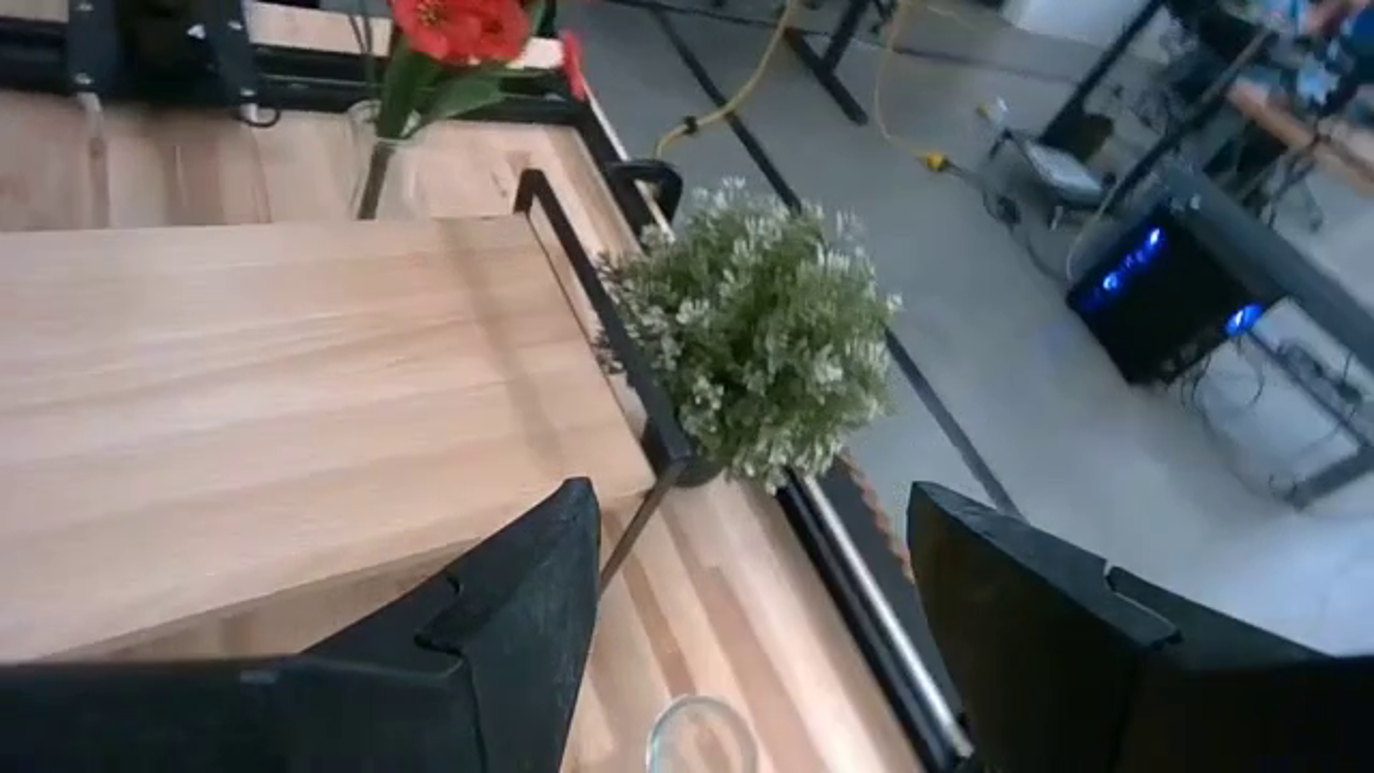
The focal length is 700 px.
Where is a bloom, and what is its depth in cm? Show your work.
Position in the image: (456, 39)
Edge pixels: (404, 32), (529, 32)
Apparent size = 529 - 404 = 125 px
Real size ~ 6.4 cm
Distance = focal length * real size / apparent size = 700 * 6.4 / 125 = 35.8 cm
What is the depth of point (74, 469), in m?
0.250
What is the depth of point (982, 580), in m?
0.083
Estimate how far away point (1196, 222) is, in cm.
233.8
